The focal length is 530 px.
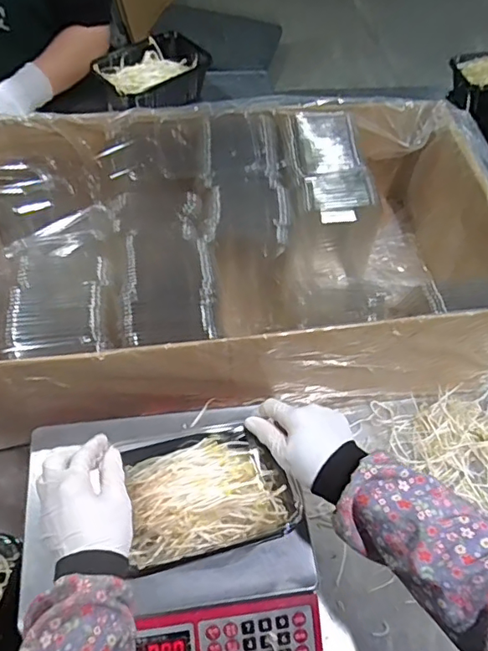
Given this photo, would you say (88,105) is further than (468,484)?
Yes

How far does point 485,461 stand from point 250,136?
0.559 metres

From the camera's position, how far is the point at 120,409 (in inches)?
25.17

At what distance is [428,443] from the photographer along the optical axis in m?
0.707

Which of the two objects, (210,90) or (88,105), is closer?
(210,90)

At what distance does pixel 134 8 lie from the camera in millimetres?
2479

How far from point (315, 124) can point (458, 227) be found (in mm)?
261

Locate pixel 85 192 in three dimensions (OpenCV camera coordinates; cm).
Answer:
(-23.9, -19.7, 84.1)

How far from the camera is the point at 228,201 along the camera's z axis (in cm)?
79.8

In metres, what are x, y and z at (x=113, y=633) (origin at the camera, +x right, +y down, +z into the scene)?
(-0.099, 0.232, 0.377)

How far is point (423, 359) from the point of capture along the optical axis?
2.184 feet

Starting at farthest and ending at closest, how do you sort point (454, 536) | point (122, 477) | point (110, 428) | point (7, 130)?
point (7, 130) → point (110, 428) → point (122, 477) → point (454, 536)

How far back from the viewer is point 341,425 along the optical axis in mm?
523

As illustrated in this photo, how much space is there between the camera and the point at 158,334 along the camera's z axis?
599mm

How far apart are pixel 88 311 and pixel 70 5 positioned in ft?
2.564

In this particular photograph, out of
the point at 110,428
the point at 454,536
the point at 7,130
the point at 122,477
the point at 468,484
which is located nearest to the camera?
the point at 454,536

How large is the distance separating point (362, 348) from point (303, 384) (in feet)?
0.287

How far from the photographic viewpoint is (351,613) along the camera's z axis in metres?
0.581

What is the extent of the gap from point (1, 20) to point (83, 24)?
0.157 m

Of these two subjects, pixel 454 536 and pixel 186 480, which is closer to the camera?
pixel 454 536

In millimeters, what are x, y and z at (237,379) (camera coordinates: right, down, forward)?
(-7, 66, 624)

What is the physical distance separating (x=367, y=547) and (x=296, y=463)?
0.345 ft

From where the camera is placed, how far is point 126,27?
2.486m
